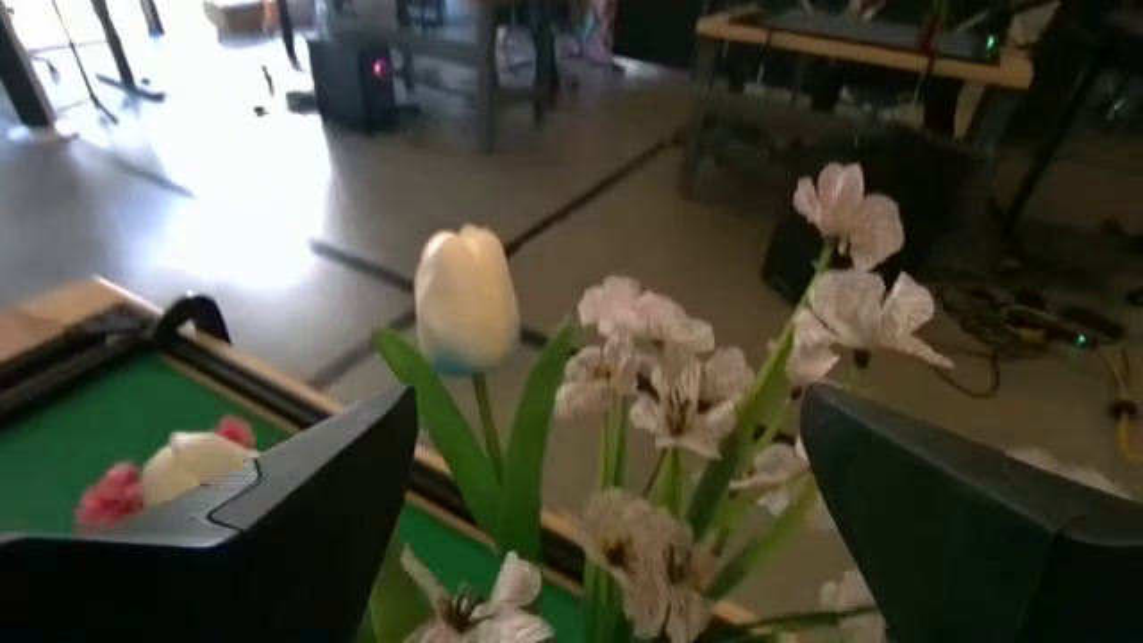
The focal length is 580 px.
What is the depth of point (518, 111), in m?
3.744
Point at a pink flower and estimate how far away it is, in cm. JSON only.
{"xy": [113, 497], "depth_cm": 39.9}
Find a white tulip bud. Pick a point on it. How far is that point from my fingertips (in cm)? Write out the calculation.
Where the fingertips would meet: pixel (624, 415), depth: about 10.9 cm
White tulip bud: pixel (467, 292), depth: about 17.3 cm
Ahead = object depth - fingertip depth = 17.3 - 10.9 = 6.4 cm
Right of the fingertips: about -4.1 cm
Down from the fingertips: about -2.6 cm
Total distance = sqrt(ahead^2 + right^2 + down^2) = sqrt(6.4^2 + (-4.1)^2 + (-2.6)^2) = 8.0 cm
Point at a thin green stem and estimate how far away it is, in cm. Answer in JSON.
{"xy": [477, 377], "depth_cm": 18.2}
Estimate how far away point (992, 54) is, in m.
2.131
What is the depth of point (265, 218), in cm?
252.9
